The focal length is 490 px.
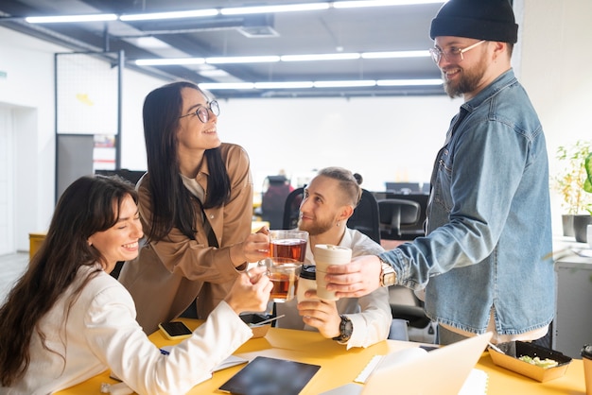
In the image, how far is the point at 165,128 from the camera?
6.63 ft

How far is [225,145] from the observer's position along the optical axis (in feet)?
7.30

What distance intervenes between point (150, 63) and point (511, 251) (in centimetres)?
901

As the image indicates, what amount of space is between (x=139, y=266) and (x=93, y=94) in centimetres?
829

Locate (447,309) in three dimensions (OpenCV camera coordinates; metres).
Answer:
(0.47, 0.34, 1.51)

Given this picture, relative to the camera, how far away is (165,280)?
2.00 meters

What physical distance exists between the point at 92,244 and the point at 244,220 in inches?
26.8

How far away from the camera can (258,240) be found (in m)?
1.67

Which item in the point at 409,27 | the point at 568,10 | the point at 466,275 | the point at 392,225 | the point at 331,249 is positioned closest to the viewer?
the point at 331,249

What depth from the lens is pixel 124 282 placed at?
203 cm

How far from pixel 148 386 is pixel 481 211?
0.94 meters

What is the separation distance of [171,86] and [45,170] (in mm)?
7566

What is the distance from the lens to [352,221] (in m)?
2.60

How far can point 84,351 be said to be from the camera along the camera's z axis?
1.35 meters

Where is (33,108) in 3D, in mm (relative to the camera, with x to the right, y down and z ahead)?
(-4421, -1506, 8258)

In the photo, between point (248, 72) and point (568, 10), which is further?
point (248, 72)

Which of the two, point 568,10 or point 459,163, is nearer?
point 459,163

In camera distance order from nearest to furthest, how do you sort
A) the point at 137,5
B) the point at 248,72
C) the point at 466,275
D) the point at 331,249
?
the point at 331,249, the point at 466,275, the point at 137,5, the point at 248,72

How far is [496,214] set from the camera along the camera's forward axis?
4.29 feet

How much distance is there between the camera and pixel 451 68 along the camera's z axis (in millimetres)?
1494

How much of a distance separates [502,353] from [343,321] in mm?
473

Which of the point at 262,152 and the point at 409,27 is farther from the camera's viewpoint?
the point at 262,152

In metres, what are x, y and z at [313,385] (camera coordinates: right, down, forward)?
(0.05, 0.51, 1.33)
